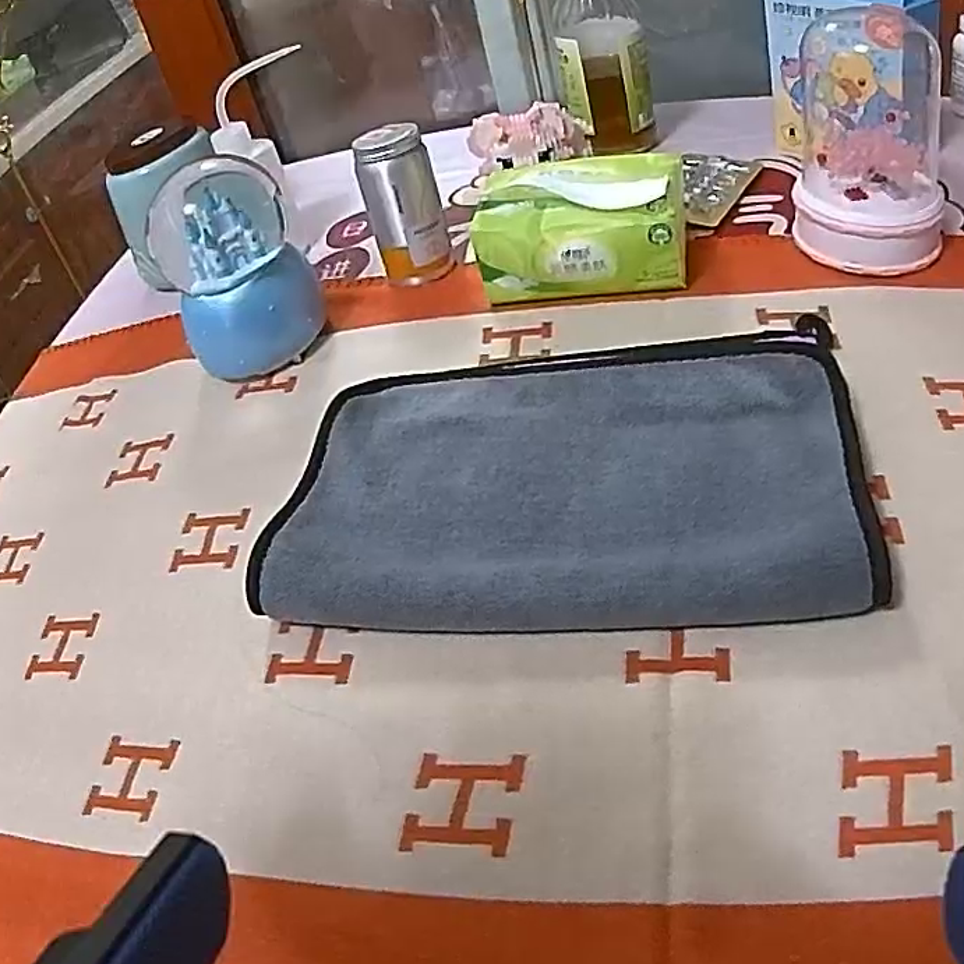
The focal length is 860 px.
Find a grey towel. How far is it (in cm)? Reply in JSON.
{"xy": [664, 484], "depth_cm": 41.0}
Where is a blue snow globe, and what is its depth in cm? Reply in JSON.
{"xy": [215, 233], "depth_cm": 48.2}
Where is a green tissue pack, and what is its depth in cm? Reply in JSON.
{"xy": [586, 226], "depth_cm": 49.2}
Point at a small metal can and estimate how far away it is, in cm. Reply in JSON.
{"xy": [401, 194], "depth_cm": 53.2}
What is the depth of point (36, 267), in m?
0.970
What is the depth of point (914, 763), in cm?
31.7
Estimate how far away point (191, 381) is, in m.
0.561
